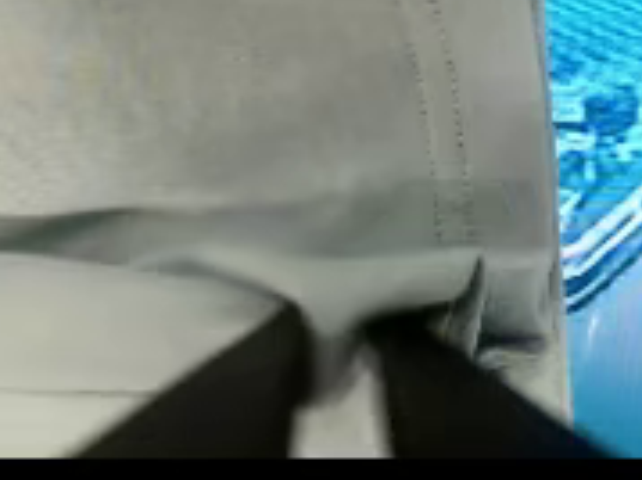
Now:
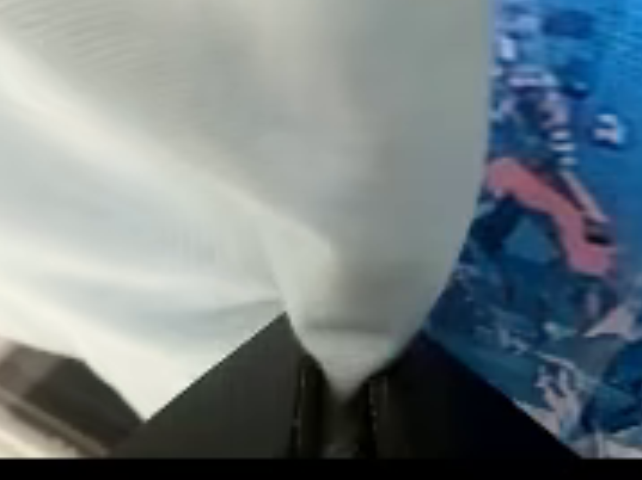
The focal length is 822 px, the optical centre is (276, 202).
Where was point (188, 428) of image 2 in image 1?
on the gripper
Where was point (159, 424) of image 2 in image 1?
on the gripper
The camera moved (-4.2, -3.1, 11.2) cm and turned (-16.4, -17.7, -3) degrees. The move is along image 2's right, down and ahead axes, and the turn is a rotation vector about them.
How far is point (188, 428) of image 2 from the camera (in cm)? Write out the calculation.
Match in image 1: it moves with the camera, so can't triangulate
Depth ≈ 10.8 cm
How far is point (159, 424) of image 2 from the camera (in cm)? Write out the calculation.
Match in image 1: it moves with the camera, so can't triangulate
Depth ≈ 11.0 cm
